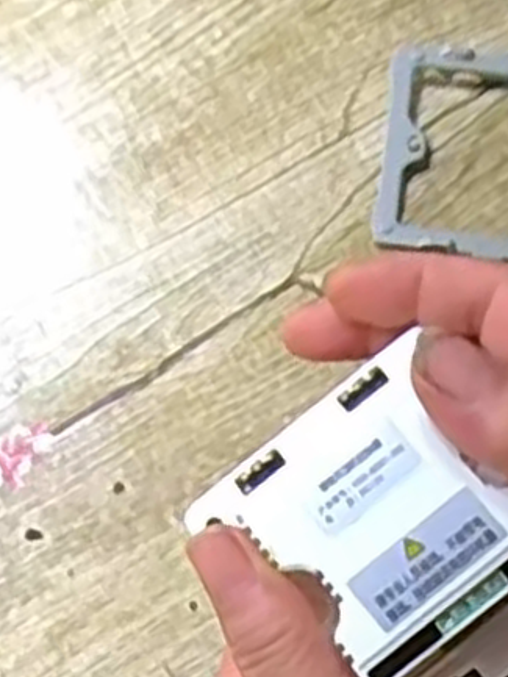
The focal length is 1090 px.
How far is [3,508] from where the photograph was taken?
1.174ft

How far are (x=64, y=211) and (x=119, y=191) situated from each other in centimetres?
2.2

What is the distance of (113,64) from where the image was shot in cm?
43.4

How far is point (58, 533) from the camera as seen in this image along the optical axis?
35.4 cm

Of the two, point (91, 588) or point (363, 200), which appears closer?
point (91, 588)

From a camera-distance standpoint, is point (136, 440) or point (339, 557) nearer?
point (339, 557)

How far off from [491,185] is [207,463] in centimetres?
15.0

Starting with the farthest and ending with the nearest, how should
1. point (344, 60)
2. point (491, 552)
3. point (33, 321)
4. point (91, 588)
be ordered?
point (344, 60), point (33, 321), point (91, 588), point (491, 552)

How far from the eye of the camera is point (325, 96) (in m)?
0.429

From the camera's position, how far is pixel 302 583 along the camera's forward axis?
0.860ft

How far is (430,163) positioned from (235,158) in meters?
0.073

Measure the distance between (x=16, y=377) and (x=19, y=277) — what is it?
0.040 meters

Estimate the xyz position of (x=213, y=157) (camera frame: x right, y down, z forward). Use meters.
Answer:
(-0.015, -0.067, 0.417)

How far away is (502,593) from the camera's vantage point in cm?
25.4

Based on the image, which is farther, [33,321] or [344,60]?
[344,60]

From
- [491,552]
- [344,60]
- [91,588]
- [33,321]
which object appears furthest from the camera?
[344,60]

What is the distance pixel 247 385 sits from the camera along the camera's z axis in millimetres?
377

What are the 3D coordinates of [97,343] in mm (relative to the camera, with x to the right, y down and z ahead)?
(-55, 2, 384)

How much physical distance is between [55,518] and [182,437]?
51 millimetres

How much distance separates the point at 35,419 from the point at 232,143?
0.130 meters

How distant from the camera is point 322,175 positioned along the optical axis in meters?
0.414

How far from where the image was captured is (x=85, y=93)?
0.428 m

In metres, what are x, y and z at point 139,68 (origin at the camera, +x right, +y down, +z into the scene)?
(-0.044, -0.103, 0.433)
